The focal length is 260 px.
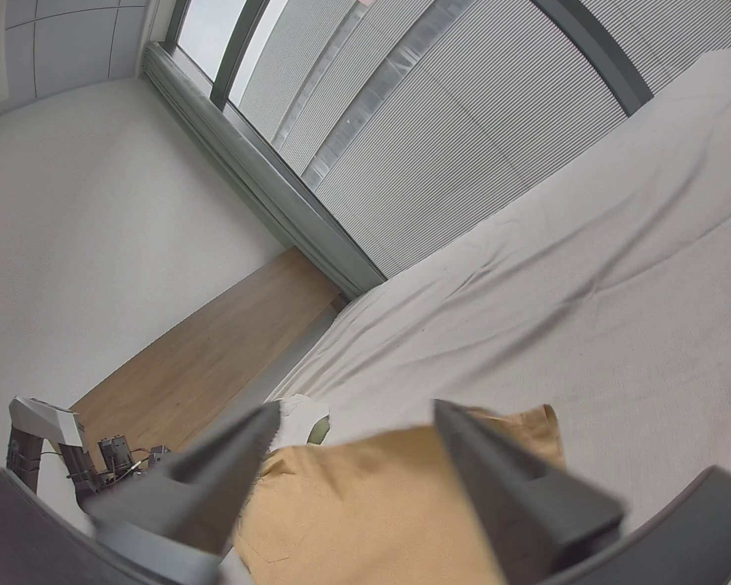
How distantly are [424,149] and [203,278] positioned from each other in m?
1.184

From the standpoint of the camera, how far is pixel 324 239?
4.310ft

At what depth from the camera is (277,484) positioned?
0.349 metres

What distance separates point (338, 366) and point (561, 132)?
1095 mm

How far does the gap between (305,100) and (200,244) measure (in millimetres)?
924

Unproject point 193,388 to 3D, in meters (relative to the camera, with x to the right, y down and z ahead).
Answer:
(-0.673, 0.390, 0.871)

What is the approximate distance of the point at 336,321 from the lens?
1310 mm

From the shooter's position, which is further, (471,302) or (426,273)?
(426,273)

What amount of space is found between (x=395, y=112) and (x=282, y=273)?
0.963 m

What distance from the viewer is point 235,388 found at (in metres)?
0.965

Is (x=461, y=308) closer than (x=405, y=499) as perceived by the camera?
No

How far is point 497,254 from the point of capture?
0.556 meters

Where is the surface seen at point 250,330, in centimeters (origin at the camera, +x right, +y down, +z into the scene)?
(-52.2, 17.9, 111.1)

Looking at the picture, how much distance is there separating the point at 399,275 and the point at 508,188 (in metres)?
0.596

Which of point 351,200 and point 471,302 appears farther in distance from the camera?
point 351,200

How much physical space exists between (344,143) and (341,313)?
0.875 m

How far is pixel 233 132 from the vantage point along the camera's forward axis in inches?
46.50

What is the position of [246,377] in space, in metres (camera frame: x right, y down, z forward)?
(-0.498, 0.366, 1.012)

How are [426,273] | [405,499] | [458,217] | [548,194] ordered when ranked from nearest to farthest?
[405,499], [548,194], [426,273], [458,217]

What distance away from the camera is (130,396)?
0.716m

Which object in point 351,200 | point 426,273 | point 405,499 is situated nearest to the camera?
point 405,499

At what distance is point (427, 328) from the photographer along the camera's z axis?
1.727ft

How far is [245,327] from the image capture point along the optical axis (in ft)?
3.630
